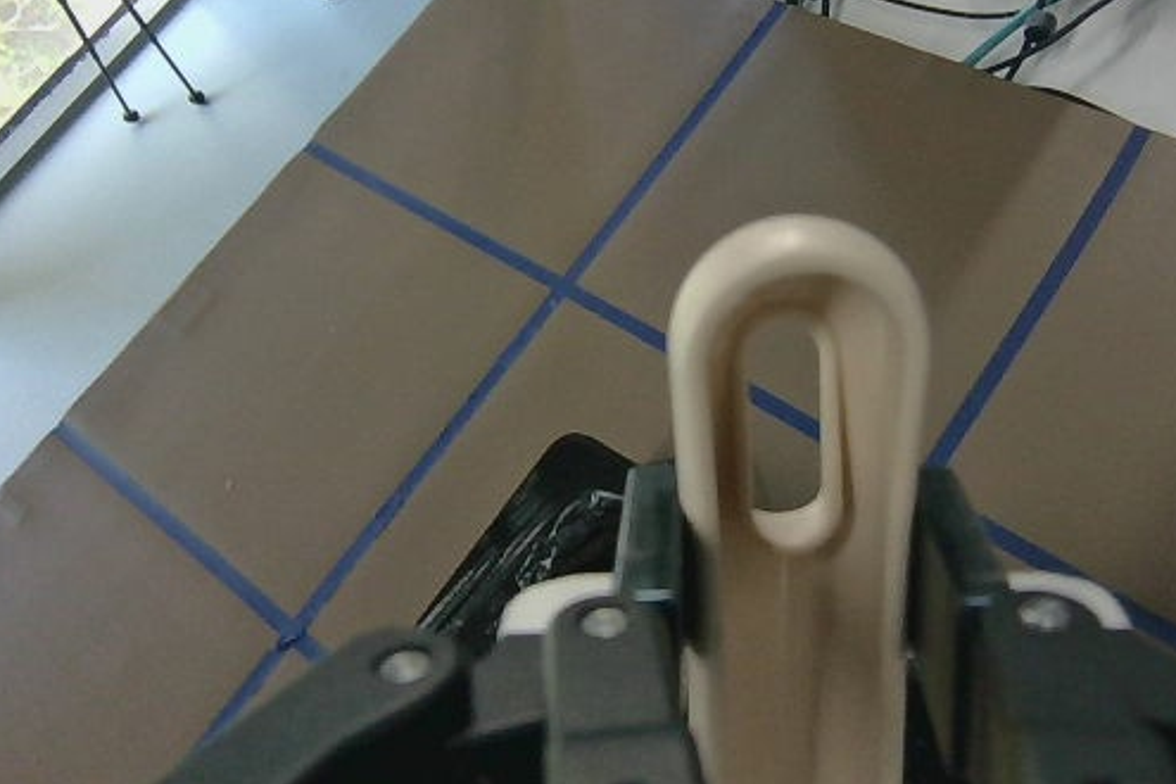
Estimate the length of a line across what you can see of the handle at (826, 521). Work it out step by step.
Actual size: about 2.8 cm
Edges: (687, 521), (908, 521)
Apparent size = 908 - 687 = 221 px
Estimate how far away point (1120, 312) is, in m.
0.553
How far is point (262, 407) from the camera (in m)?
0.657
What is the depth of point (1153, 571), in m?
0.492
